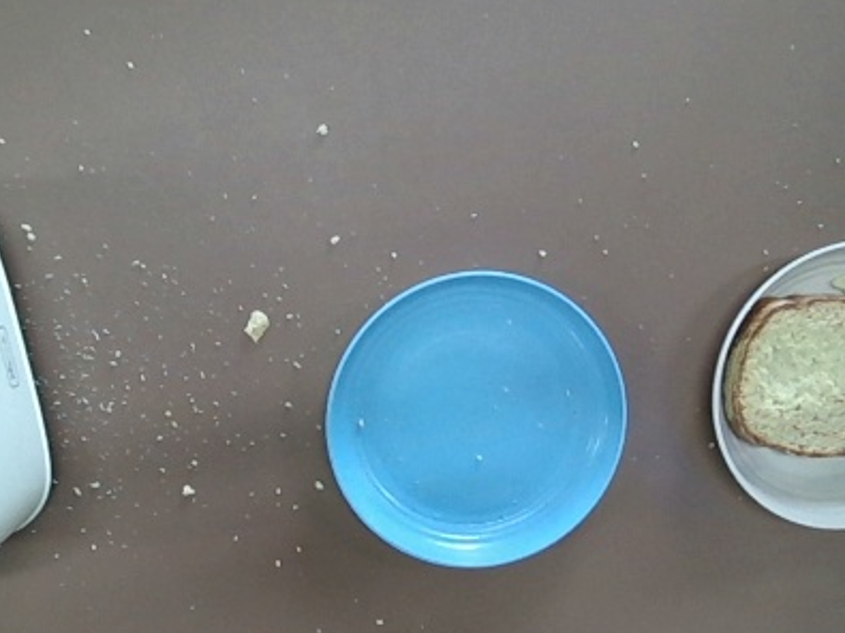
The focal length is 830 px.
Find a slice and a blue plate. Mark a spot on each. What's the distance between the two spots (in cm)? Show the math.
Slice: pixel (831, 371), depth ≈ 55.4 cm
Blue plate: pixel (475, 420), depth ≈ 55.8 cm
Gap in the image plane ≈ 24.1 cm
Depth gap = 55.8 − 55.4 = 0.4 cm
Distance = √(gap in the image plane² + depth gap²) = √(24.1² + 0.4²) = 24.1 cm
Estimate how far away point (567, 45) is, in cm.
52.4
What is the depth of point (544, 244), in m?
0.546
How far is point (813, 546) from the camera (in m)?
0.598
